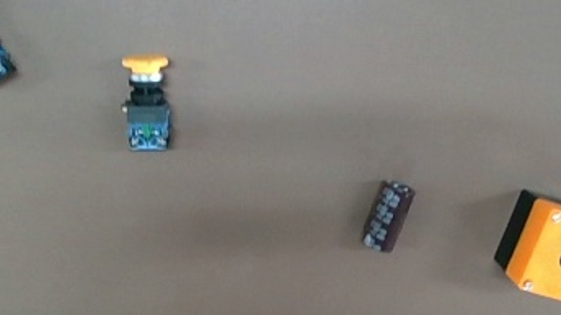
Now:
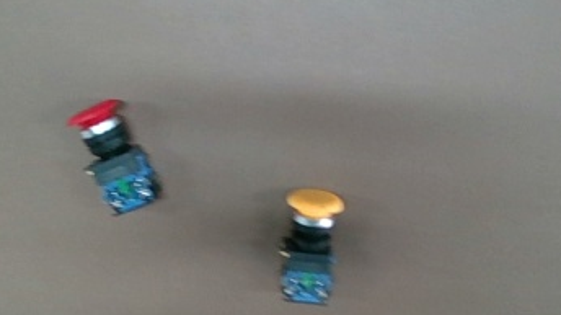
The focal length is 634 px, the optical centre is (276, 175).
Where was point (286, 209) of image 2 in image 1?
[124, 73]
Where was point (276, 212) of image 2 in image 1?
[118, 79]
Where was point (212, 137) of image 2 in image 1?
[53, 18]
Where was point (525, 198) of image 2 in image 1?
[324, 44]
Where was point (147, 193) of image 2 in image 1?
[0, 69]
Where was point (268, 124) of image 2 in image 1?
[99, 1]
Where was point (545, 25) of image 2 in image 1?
out of view
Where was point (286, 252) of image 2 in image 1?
[125, 107]
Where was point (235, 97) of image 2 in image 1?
out of view
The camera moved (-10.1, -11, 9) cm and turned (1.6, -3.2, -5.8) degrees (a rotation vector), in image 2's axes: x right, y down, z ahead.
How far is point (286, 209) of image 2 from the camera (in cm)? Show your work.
Same point in image 1: (124, 73)
Lens distortion: small
Corrected for the turn = (124, 73) rotated by (-1.6, 3.2, 5.8) degrees = (171, 79)
Shift in y = 79 - 209 = -130 px
Pixels from centre = 79 - 175 = -96 px
Depth = (focal length * move down - pixels from centre * move ahead) / shift = (634 * (-11) - (-96) * 9) / (-130) = (-6974 - (-864)) / (-130) = -6110 / (-130) = 47.0 cm
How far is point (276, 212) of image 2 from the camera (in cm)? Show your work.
Same point in image 1: (118, 79)
Lens distortion: small
Corrected for the turn = (118, 79) rotated by (-1.6, 3.2, 5.8) degrees = (165, 85)
Shift in y = 85 - 212 = -127 px
Pixels from centre = 85 - 175 = -90 px
Depth = (focal length * move down - pixels from centre * move ahead) / shift = (634 * (-11) - (-90) * 9) / (-127) = (-6974 - (-810)) / (-127) = -6164 / (-127) = 48.5 cm
